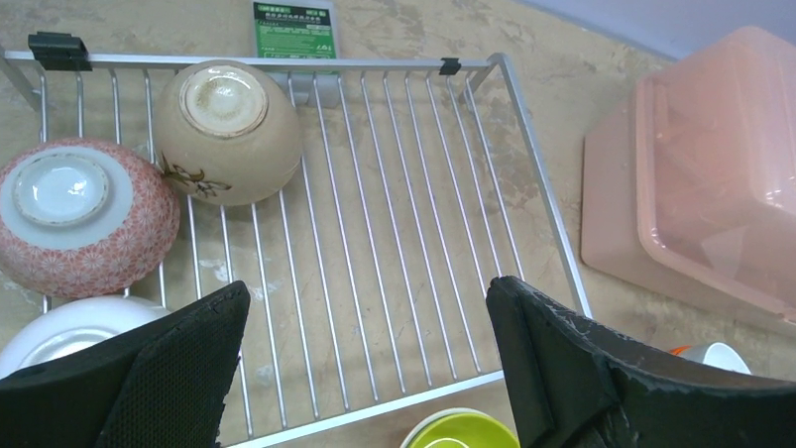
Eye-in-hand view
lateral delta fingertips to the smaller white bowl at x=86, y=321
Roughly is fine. Probably 7 inches to the left.
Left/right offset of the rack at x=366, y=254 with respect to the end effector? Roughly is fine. 1 inch to the left.
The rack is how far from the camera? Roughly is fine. Looks like 16 inches.
